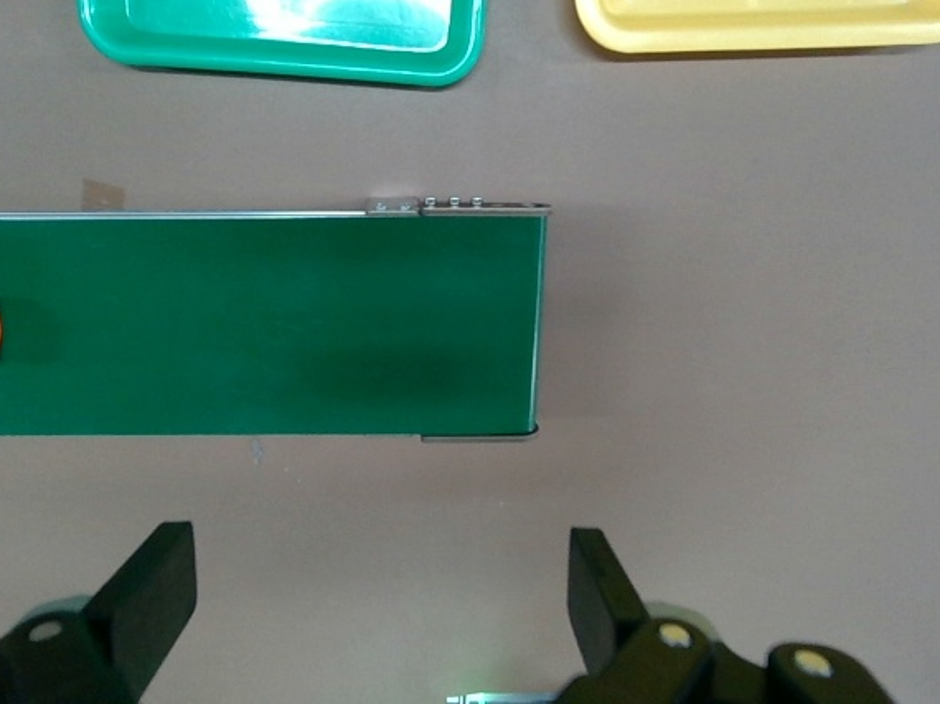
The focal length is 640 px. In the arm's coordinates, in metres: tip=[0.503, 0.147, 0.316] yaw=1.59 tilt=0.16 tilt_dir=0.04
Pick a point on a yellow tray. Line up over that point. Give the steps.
Yellow tray: pixel (756, 33)
Going straight down, the gripper lands at: (407, 296)
Error right in the image: about 0.224 m
Error up in the image: about 0.159 m
Image right, in the arm's axes = (cos(yaw), sin(yaw)) = (cos(1.59), sin(1.59)) = (-0.019, 1.000)
Image up, in the arm's axes = (-sin(yaw), cos(yaw)) = (-1.000, -0.019)
Move = error right * image right + error up * image up = 0.224 * (-0.019, 1.000) + 0.159 * (-1.000, -0.019) = (-0.163, 0.221) m
Goal = tip + move = (0.503, 0.147) + (-0.163, 0.221) = (0.340, 0.368) m
Length of the move = sqrt((-0.163)^2 + 0.221^2) = 0.275 m
Lined up before moving (within 0.02 m)? 0.275 >= 0.02, so no
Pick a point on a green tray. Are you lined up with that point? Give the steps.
Green tray: pixel (294, 70)
Going straight down, the gripper lands at: (407, 296)
Error right in the image: about -0.069 m
Error up in the image: about 0.139 m
Image right, in the arm's axes = (cos(yaw), sin(yaw)) = (cos(1.59), sin(1.59)) = (-0.019, 1.000)
Image up, in the arm's axes = (-sin(yaw), cos(yaw)) = (-1.000, -0.019)
Move = error right * image right + error up * image up = -0.069 * (-0.019, 1.000) + 0.139 * (-1.000, -0.019) = (-0.138, -0.072) m
Goal = tip + move = (0.503, 0.147) + (-0.138, -0.072) = (0.365, 0.075) m
Length of the move = sqrt((-0.138)^2 + (-0.072)^2) = 0.156 m
Lined up (within 0.02 m)? 0.156 >= 0.02, so no
